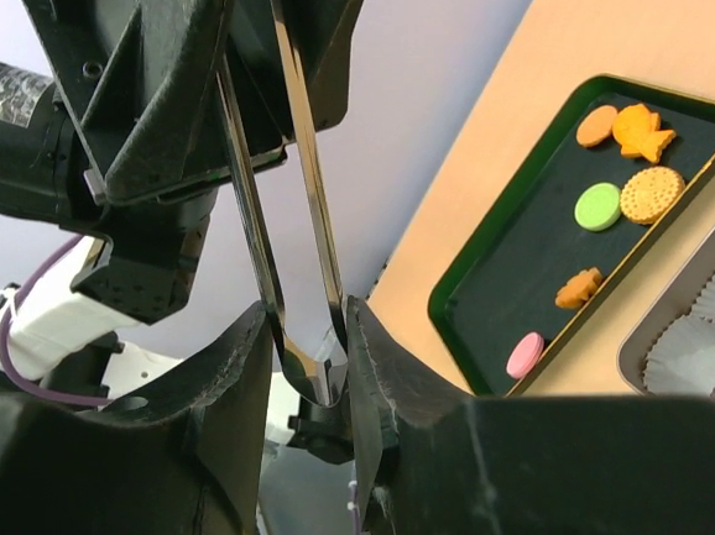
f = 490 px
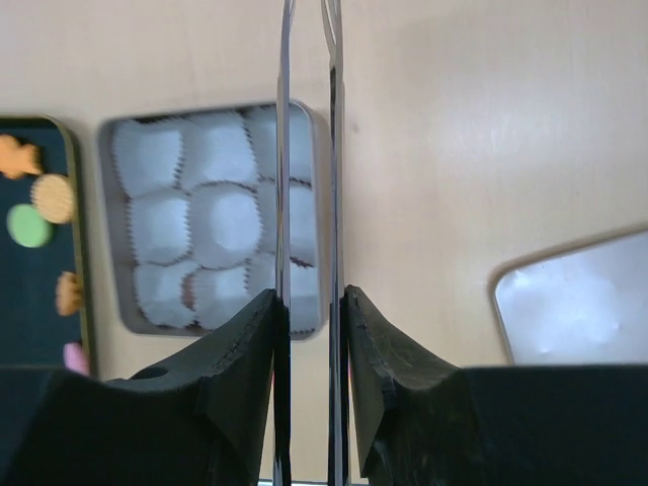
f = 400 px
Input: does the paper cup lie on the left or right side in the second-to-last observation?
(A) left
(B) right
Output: B
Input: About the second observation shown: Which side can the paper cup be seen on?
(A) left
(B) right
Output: A
